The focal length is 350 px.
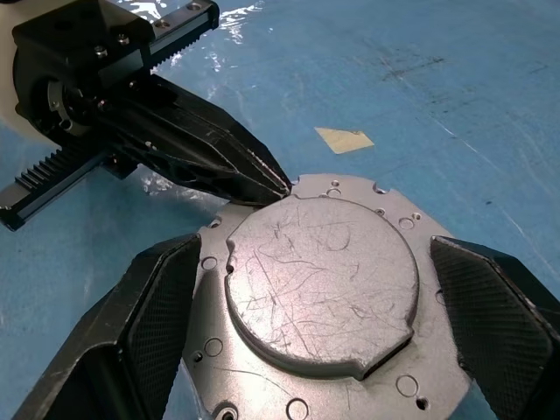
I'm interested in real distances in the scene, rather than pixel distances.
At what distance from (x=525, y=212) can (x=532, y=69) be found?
136 mm

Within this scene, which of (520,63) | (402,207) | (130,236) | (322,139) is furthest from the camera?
(520,63)

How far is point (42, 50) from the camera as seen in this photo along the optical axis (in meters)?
0.103

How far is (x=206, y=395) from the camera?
79 mm

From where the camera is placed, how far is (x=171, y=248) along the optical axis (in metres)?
0.084

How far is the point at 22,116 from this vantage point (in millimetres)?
128

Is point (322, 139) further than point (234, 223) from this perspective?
Yes

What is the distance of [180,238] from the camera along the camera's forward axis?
0.310 feet

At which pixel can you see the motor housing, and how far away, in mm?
(314,305), 86 mm

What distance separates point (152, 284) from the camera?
2.79 inches

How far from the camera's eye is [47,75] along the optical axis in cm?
11.2

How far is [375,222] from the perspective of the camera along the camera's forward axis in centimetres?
10.1

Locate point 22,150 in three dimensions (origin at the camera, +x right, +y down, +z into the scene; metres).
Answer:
(-0.167, -0.042, 0.222)

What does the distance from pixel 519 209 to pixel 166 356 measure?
168 mm

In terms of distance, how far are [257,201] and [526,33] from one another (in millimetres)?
287

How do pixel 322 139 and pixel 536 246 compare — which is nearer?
pixel 536 246

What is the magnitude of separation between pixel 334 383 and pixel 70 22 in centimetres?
13.3

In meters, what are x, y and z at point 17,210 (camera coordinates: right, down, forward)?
(-0.086, -0.001, 0.113)
